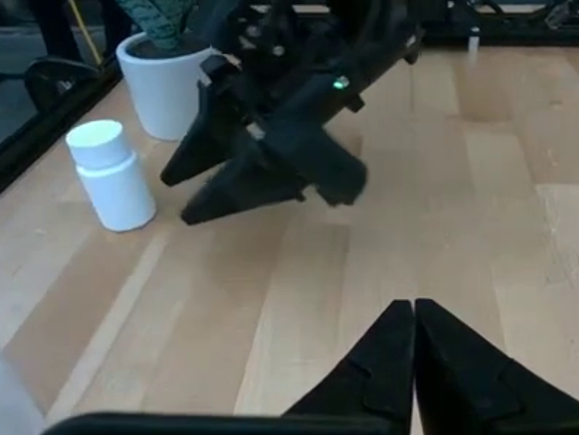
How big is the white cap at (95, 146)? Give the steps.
Actual span ≈ 3.4 cm
Edge pixels: (72, 155), (124, 135)
Span in pixels = √((124 − 72)² + (155 − 135)²) = 56 px
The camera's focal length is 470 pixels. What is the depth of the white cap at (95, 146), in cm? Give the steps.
Depth = focal length × actual span ÷ span in pixels = 470 × 3.4 ÷ 56 = 28.5 cm
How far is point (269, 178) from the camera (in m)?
0.302
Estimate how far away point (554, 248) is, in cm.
31.6
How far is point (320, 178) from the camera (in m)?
0.273
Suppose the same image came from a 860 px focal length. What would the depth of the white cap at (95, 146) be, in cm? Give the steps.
Depth = focal length × actual span ÷ span in pixels = 860 × 3.4 ÷ 56 = 52.2 cm
